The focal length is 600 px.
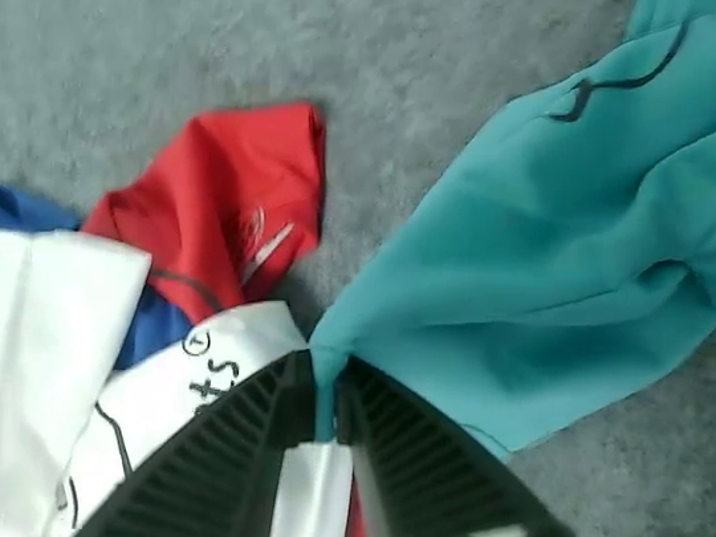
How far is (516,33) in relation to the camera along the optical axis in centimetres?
27.8

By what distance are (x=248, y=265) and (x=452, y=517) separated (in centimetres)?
21.1

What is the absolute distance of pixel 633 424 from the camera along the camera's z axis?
251 millimetres

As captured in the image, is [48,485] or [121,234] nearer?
[48,485]

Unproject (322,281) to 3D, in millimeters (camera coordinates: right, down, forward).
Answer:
(-17, 6, 292)

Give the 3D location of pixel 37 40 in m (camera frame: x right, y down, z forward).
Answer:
(-0.189, -0.135, 0.353)

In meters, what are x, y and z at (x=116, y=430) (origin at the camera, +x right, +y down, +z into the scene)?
(-0.096, 0.064, 0.239)

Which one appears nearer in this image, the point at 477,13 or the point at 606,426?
the point at 606,426

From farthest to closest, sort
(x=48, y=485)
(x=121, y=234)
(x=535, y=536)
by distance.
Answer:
(x=121, y=234), (x=48, y=485), (x=535, y=536)

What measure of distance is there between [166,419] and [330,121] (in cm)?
15.9

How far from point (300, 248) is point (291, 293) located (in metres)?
0.024

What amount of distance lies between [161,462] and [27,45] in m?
0.349

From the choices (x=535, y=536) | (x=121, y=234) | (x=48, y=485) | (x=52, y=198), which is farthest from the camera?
(x=52, y=198)

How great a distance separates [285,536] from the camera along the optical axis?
0.239 m

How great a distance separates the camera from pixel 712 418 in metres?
0.243

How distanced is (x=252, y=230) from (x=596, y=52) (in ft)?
0.573

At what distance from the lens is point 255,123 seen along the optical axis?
28.6cm

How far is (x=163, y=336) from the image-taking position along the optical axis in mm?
251

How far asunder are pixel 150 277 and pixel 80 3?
196mm

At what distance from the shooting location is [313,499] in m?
0.247

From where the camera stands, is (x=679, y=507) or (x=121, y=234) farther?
(x=121, y=234)

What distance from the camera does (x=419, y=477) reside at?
94mm

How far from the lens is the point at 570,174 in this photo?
0.193m
